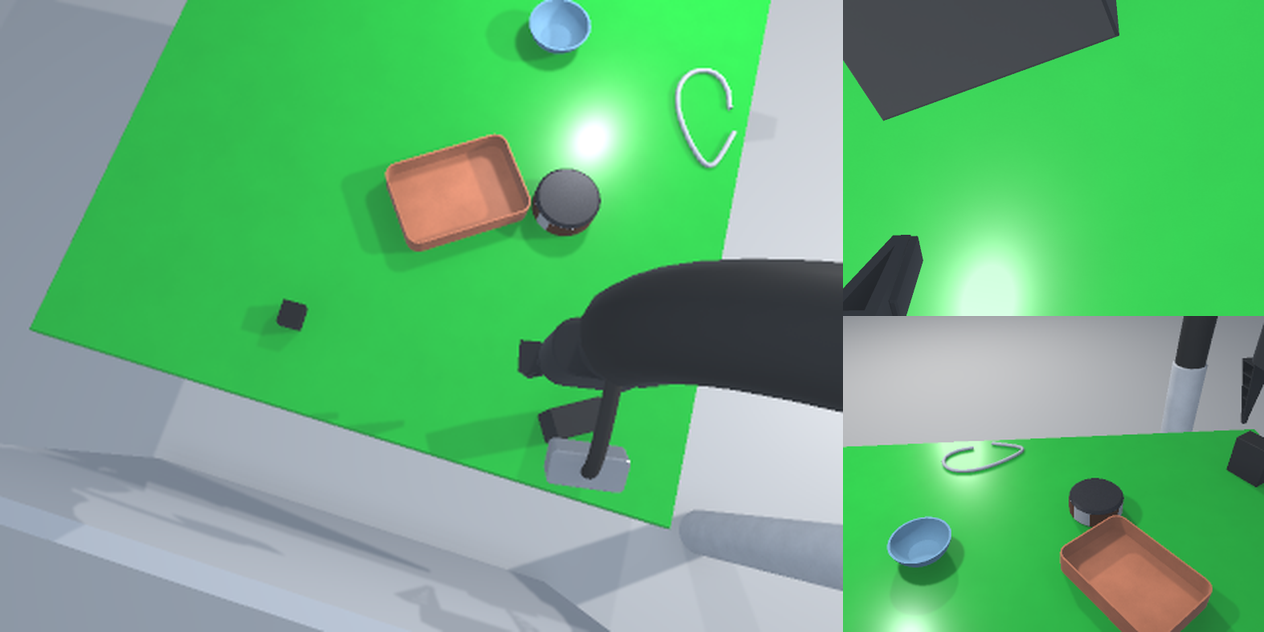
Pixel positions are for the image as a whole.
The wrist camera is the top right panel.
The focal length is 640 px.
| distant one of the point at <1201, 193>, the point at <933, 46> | The point at <1201, 193>. |
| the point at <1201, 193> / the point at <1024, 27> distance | 13.5cm. |
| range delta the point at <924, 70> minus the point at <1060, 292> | -13.8cm. |
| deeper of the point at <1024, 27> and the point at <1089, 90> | The point at <1089, 90>. |
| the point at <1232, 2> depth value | 20.6cm. |
